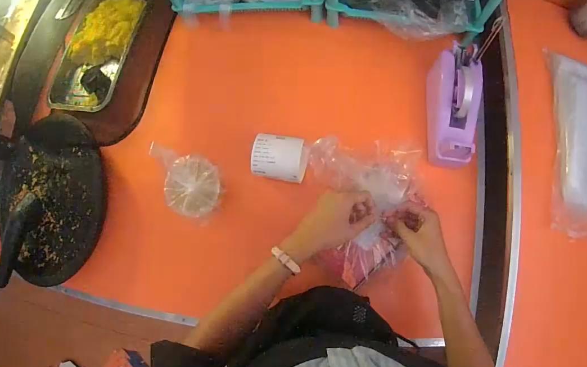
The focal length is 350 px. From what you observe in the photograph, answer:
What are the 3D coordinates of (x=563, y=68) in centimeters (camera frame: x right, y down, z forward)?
(47.7, -22.1, 45.9)

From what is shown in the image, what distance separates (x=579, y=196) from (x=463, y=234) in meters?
0.226

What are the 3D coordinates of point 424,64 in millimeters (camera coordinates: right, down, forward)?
(247, -235, 608)

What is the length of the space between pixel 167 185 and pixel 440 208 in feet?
1.516

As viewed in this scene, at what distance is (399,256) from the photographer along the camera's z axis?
1.697ft

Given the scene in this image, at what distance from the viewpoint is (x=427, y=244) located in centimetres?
43.5

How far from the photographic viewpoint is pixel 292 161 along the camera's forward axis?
544mm

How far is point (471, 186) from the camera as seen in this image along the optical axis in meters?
0.571

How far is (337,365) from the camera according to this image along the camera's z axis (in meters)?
0.265

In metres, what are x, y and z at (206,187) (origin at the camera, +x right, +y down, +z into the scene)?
(-0.127, 0.005, 0.495)

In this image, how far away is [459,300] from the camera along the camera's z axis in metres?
0.399

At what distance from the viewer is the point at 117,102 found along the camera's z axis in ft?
1.988

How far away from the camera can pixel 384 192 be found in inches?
19.19

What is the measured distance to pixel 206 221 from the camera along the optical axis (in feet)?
2.125
